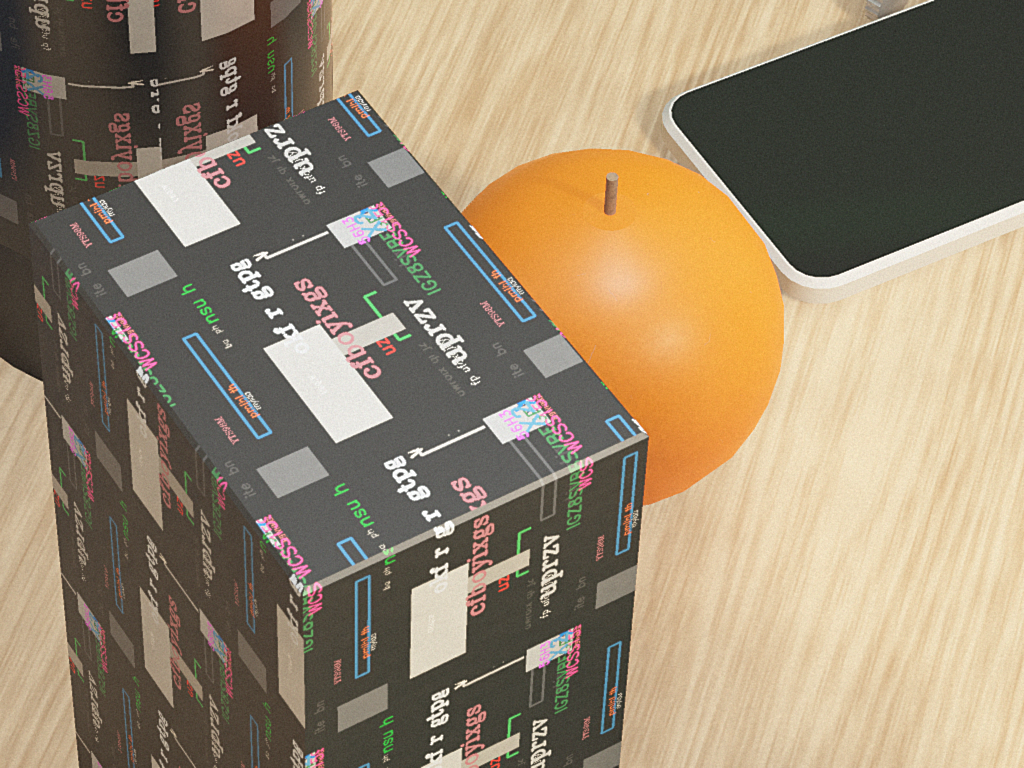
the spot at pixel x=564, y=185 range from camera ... 79 cm
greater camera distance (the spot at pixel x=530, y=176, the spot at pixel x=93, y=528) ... the spot at pixel x=530, y=176
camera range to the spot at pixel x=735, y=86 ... 90 cm
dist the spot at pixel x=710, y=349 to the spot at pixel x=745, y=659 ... 7 cm
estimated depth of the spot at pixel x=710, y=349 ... 78 cm
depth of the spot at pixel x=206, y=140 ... 79 cm
